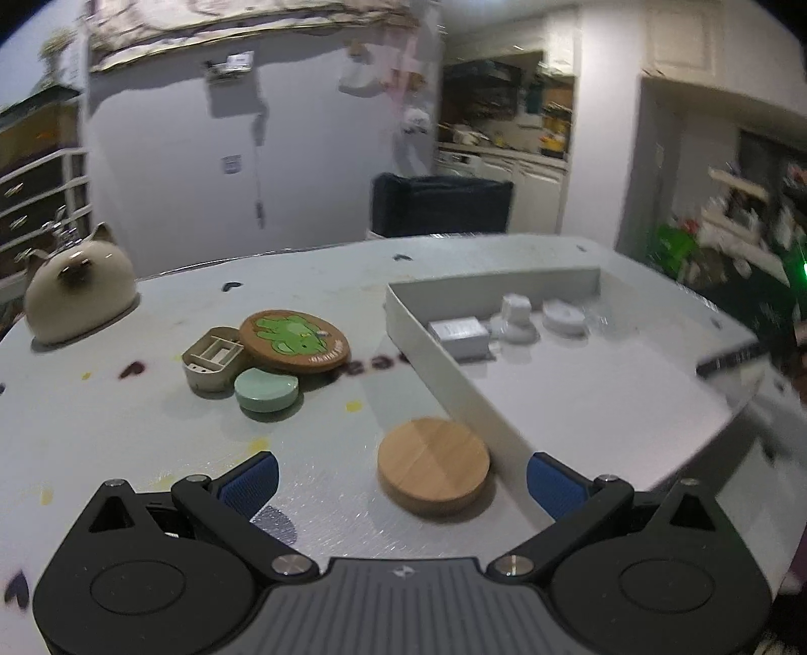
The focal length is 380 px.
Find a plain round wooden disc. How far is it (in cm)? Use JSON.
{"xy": [433, 465], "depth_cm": 21.2}
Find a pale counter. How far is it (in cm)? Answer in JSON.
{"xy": [126, 429], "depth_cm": 23.3}
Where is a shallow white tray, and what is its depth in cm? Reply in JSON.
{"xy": [454, 388], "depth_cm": 25.2}
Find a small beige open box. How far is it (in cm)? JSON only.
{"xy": [212, 357], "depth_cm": 29.6}
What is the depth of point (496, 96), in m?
2.587
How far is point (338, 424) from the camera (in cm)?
25.9
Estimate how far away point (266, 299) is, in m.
0.422
